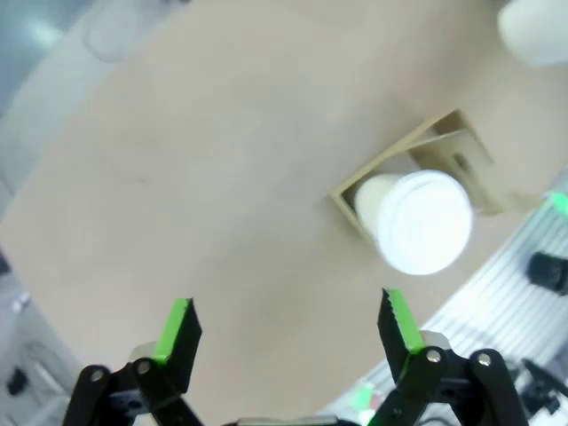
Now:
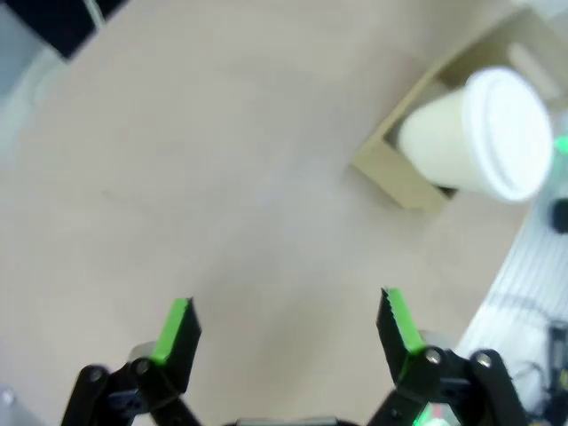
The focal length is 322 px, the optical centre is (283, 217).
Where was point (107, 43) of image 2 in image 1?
[154, 51]
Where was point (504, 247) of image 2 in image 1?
[453, 289]
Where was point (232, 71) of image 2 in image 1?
[252, 100]
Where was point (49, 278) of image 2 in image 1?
[86, 235]
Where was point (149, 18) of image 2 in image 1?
[192, 35]
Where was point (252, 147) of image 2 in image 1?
[256, 168]
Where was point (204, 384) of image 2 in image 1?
hidden
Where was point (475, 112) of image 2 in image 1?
[391, 212]
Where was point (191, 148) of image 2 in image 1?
[209, 160]
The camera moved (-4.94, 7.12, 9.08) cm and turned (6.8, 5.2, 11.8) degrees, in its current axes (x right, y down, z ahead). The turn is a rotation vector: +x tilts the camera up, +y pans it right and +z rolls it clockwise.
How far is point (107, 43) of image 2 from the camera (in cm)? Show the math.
Match in image 1: (154, 51)
Lens distortion: too large to triangulate
Estimated depth ≈ 32.4 cm
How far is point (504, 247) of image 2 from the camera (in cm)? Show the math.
Match in image 1: (453, 289)
Lens distortion: too large to triangulate
Estimated depth ≈ 34.9 cm
